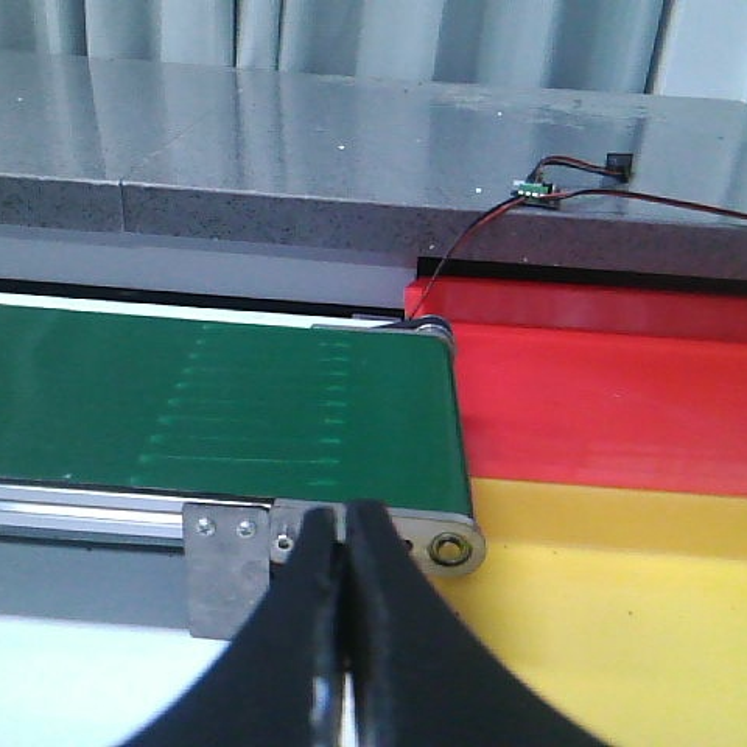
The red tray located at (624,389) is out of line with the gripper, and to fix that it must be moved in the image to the left.
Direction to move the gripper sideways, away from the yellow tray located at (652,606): left.
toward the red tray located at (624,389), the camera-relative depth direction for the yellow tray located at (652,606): farther
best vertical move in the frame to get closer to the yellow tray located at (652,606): down
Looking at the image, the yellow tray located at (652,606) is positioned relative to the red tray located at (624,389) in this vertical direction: down.
